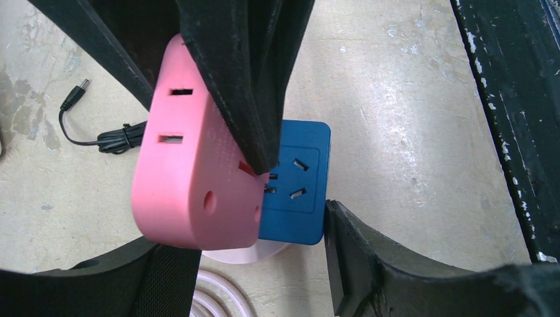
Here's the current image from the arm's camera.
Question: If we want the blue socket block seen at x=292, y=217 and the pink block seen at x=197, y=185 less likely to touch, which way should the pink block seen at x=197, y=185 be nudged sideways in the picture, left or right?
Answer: left

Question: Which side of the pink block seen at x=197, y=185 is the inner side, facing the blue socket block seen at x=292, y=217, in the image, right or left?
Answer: right

